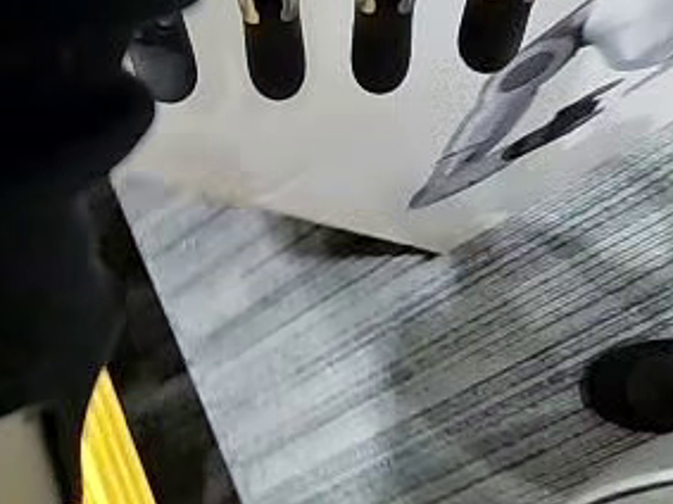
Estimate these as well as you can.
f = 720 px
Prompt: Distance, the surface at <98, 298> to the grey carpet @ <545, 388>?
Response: 539 mm

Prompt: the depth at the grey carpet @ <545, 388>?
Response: Looks like 567 mm.

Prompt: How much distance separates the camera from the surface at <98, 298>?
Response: Maybe 70 mm.

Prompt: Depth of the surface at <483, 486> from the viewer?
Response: The depth is 588 mm.

